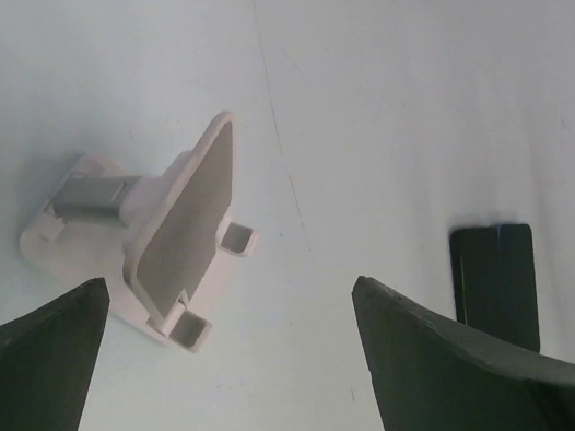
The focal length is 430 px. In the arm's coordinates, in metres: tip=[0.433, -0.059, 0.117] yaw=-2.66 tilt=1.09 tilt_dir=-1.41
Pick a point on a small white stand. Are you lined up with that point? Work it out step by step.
Small white stand: pixel (171, 241)
Where the gripper would land if lowered straight down: (190, 279)
Gap right in the image: about -0.023 m
Gap up in the image: about 0.012 m
Image right, in the arm's axes = (cos(yaw), sin(yaw)) = (cos(-2.66), sin(-2.66)) = (-0.886, -0.463)
Image up, in the arm's axes = (-sin(yaw), cos(yaw)) = (0.463, -0.886)
Move = gap right * image right + gap up * image up = -0.023 * (-0.886, -0.463) + 0.012 * (0.463, -0.886) = (0.026, 0.000) m
New position = tip + move = (0.433, -0.059) + (0.026, 0.000) = (0.459, -0.059) m
Length of the move = sqrt(0.026^2 + 0.000^2) = 0.026 m
Lined up (within 0.02 m)? 0.026 >= 0.02, so no
